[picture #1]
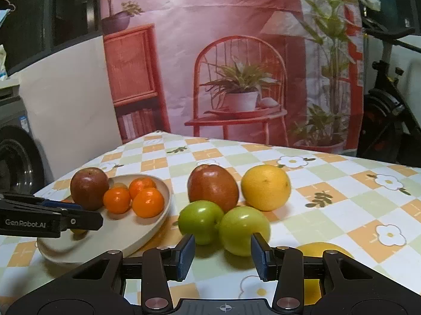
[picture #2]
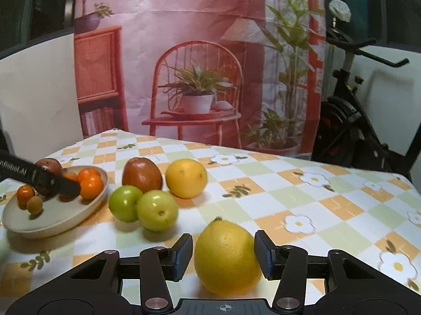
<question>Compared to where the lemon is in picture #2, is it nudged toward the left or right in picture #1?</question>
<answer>right</answer>
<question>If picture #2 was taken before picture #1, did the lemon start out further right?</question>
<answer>no</answer>
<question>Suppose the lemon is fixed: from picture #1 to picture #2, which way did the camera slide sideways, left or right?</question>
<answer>right</answer>
